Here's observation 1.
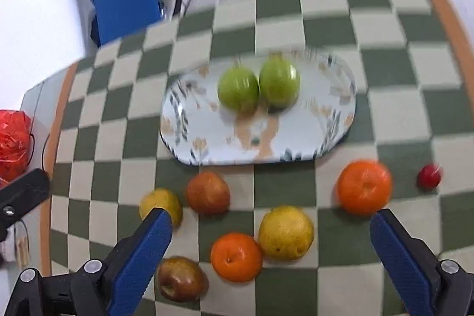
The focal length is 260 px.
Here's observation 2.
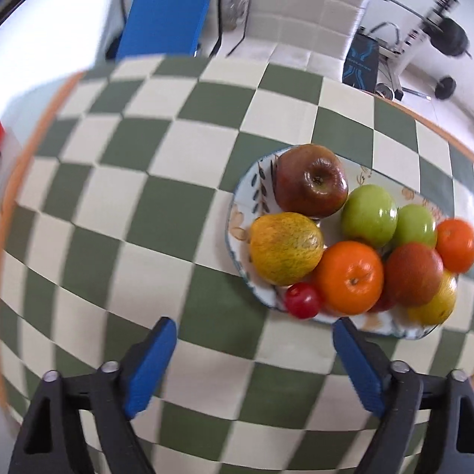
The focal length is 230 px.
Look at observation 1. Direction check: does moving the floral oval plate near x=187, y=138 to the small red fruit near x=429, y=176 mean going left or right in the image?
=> Right.
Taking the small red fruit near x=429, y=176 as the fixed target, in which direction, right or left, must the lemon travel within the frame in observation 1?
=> Right.
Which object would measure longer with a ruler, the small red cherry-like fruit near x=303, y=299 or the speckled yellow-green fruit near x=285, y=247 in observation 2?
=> The speckled yellow-green fruit.
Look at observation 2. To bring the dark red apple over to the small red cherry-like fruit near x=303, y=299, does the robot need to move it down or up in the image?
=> Down.
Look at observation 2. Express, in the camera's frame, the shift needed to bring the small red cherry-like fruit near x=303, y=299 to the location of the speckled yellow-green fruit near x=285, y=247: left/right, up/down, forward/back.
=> Left by 15 millimeters, up by 39 millimeters, back by 12 millimeters.
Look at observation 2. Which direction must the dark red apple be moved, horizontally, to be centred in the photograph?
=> Left.
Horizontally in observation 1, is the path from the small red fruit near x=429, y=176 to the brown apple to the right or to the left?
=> Left.
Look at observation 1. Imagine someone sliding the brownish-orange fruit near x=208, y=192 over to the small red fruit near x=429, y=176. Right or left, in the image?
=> Right.
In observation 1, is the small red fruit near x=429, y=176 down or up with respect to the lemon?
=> Up.
